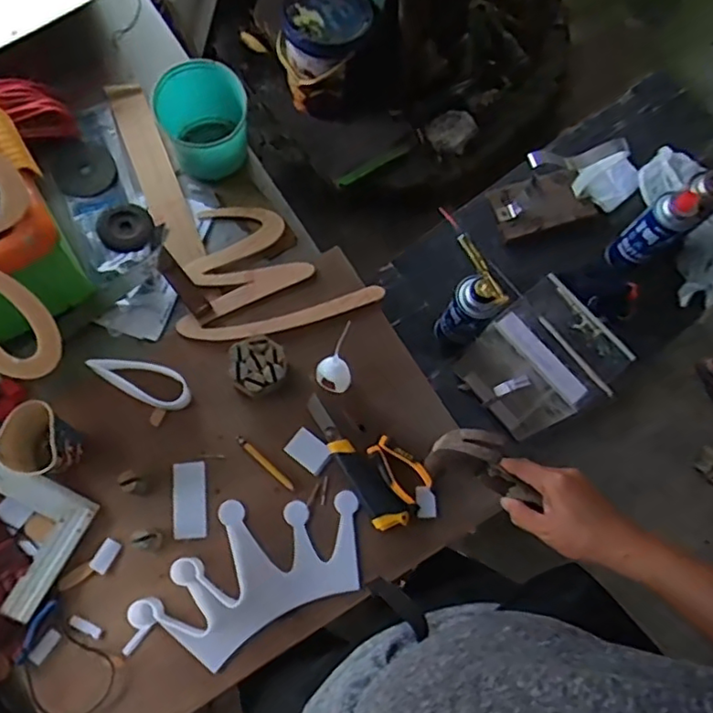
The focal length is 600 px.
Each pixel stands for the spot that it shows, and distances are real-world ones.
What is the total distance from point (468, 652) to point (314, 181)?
1.370 meters

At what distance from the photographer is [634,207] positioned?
3.698ft

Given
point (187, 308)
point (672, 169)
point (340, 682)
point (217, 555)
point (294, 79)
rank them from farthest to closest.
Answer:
point (294, 79)
point (672, 169)
point (187, 308)
point (217, 555)
point (340, 682)

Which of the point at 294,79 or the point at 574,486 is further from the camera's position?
the point at 294,79

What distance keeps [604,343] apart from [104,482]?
67.0 centimetres

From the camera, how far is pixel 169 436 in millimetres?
760

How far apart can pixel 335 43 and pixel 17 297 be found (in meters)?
1.079

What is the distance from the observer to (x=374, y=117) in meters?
1.539

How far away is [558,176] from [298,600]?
0.847m

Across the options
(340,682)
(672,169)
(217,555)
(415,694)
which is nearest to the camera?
(415,694)

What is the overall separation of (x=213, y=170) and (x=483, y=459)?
54.6 centimetres

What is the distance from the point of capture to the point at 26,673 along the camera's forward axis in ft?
2.181

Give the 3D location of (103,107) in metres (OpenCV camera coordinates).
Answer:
(-0.384, -0.377, 0.916)

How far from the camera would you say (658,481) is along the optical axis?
1.540 meters

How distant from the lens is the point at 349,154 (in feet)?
4.945

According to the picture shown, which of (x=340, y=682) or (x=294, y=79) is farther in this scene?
(x=294, y=79)

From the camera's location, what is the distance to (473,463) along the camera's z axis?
0.638 metres

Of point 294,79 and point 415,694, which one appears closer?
point 415,694

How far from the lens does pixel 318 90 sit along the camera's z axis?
5.055ft

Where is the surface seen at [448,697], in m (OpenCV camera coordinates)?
(0.062, 0.229, 0.402)

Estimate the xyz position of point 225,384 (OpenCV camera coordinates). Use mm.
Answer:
(-172, 37, 783)

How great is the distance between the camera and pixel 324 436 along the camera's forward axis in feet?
2.523

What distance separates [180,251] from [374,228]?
31.07 inches
